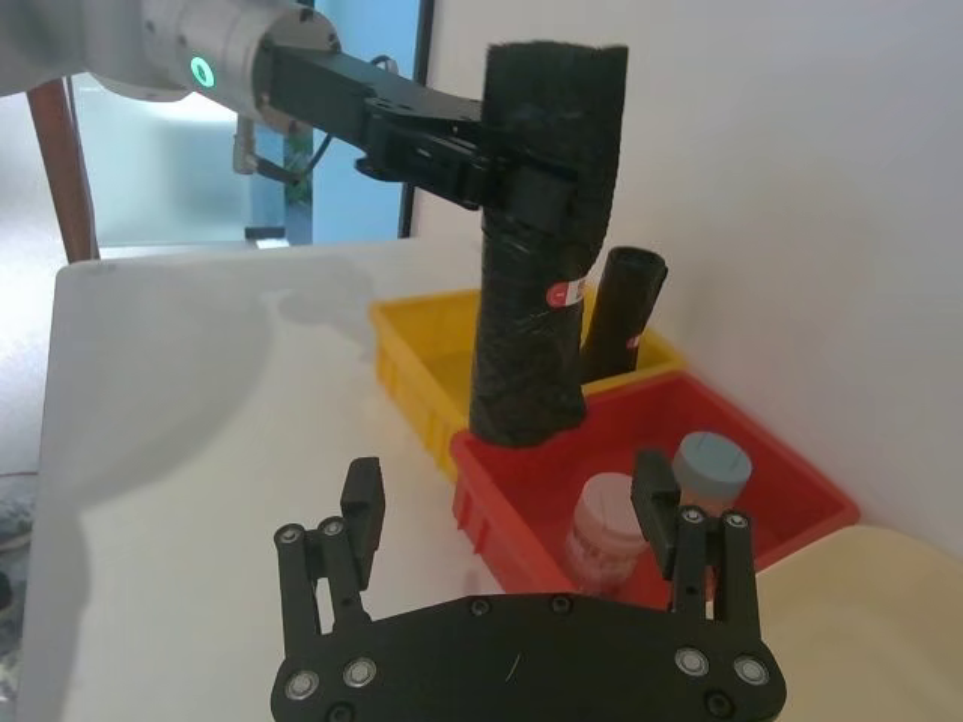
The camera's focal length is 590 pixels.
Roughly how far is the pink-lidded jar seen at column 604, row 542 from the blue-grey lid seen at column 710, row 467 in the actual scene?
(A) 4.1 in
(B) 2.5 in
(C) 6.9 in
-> (A) 4.1 in
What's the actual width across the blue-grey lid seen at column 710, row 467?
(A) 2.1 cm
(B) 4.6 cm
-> (B) 4.6 cm
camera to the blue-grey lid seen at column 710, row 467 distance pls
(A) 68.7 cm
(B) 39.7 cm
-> (B) 39.7 cm
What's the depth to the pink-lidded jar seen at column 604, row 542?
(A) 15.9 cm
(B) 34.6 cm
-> (B) 34.6 cm
